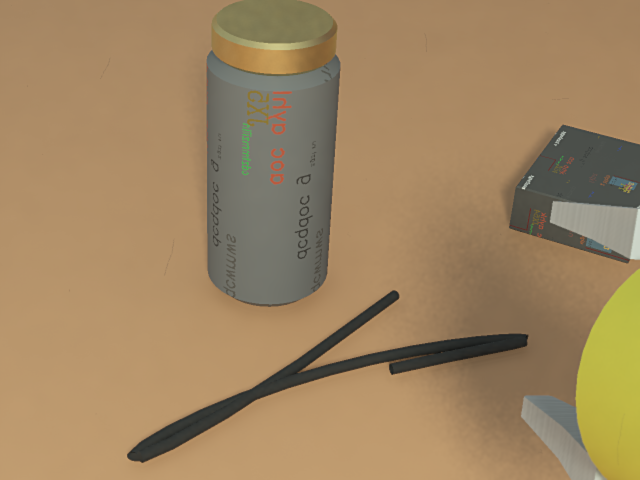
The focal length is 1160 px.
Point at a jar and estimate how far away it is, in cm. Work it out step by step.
Position in the image: (270, 149)
Edge pixels: (207, 153), (334, 153)
Apparent size = 334 - 207 = 127 px
True size ≈ 5.8 cm
Distance = focal length · true size / apparent size = 1160 · 5.8 / 127 = 53.0 cm
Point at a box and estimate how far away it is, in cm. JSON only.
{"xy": [577, 180], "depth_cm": 62.8}
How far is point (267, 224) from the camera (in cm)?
53.2
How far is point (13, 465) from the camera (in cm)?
46.7
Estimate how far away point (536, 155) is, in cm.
70.7
